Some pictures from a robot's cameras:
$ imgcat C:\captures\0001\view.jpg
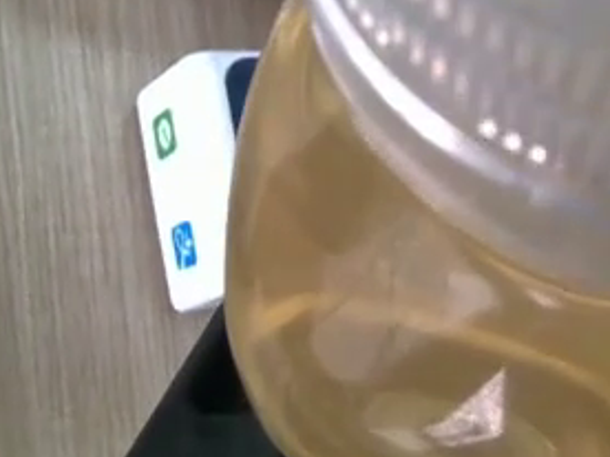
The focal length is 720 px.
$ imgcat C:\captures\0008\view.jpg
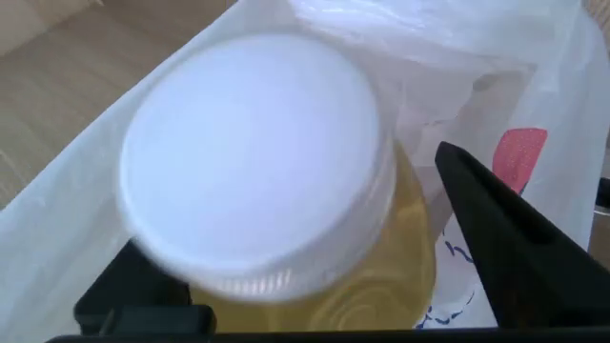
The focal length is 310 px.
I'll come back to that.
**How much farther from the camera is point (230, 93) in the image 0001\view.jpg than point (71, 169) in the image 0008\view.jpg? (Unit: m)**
0.161 m

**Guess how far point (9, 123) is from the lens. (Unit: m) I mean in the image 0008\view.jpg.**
about 0.316 m

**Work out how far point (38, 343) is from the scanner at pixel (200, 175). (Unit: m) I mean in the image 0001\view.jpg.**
about 0.085 m

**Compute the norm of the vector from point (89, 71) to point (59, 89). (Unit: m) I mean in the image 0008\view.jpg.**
about 0.035 m

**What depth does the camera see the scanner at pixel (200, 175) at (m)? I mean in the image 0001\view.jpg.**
about 0.289 m

